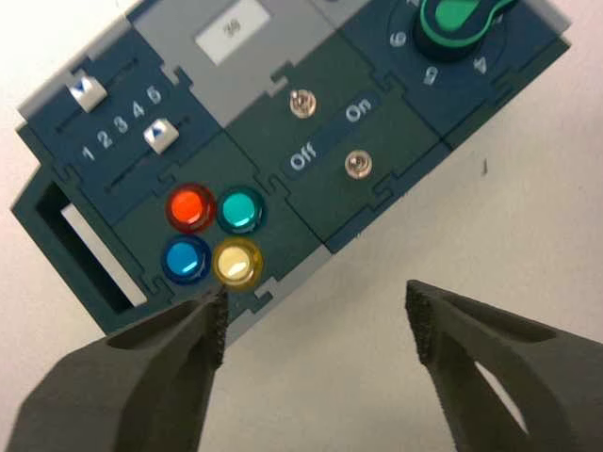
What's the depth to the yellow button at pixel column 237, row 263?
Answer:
9.9 inches
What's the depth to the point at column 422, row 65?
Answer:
10.4 inches
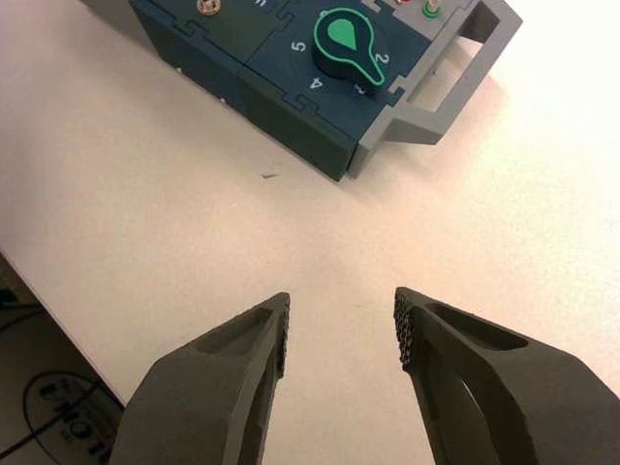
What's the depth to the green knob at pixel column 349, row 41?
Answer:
11.0 inches
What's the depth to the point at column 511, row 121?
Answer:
15.2 inches
